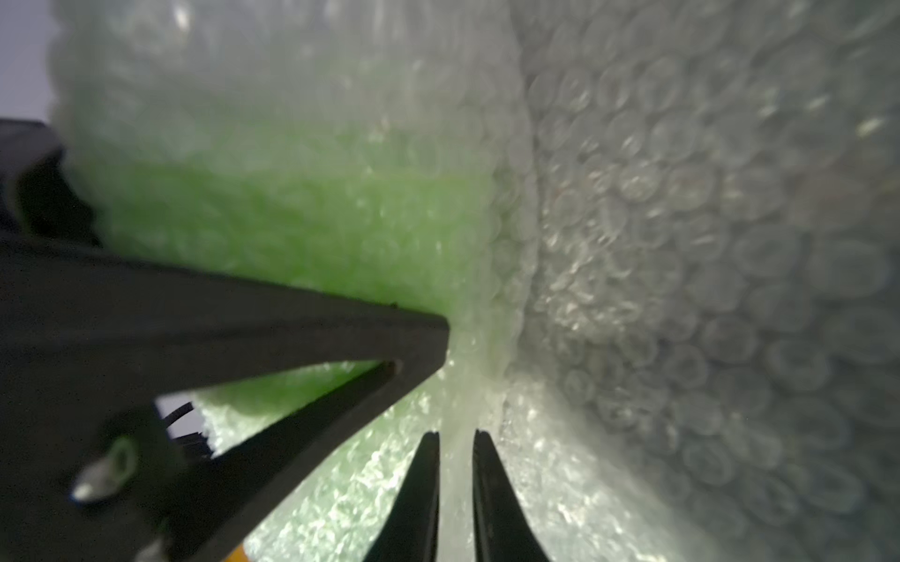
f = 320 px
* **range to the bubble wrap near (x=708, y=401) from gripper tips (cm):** 7
